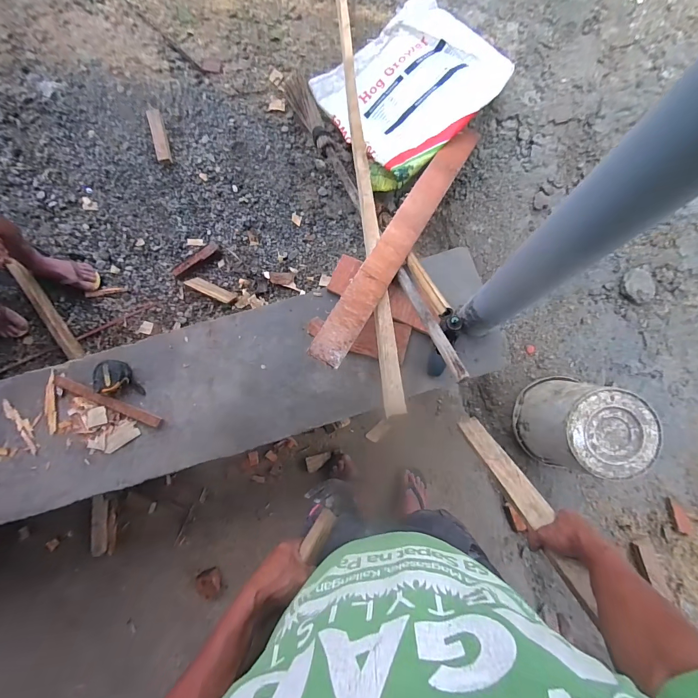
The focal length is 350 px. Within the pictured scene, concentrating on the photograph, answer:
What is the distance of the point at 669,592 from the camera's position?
120.5cm

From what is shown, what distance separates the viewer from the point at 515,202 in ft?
4.360

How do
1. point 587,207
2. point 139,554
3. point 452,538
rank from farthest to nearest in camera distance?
1. point 139,554
2. point 452,538
3. point 587,207

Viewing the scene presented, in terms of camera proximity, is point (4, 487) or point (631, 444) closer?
point (4, 487)

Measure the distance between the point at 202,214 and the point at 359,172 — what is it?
27.38 inches

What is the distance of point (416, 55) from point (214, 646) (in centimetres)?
176.7

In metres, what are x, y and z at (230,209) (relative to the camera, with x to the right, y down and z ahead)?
(-0.465, -0.544, 1.348)

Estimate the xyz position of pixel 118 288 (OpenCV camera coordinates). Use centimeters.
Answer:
(-87.8, -23.1, 131.2)

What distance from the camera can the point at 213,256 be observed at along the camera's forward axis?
131.2cm

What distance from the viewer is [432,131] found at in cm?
124.4

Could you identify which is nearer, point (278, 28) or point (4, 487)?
point (4, 487)

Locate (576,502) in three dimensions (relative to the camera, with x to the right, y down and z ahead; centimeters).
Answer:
(81.4, 55.0, 123.8)

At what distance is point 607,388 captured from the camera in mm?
968

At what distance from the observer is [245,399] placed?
857mm

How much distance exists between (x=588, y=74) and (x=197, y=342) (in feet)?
5.752

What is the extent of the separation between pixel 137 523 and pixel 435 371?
1.213m

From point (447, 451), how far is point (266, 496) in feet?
2.259

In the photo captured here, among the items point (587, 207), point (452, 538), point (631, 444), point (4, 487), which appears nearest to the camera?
point (587, 207)

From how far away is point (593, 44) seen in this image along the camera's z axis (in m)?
1.364

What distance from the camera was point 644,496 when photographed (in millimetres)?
1241

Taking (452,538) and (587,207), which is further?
(452,538)

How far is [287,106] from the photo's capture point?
4.559 ft

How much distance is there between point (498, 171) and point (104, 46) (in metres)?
1.616
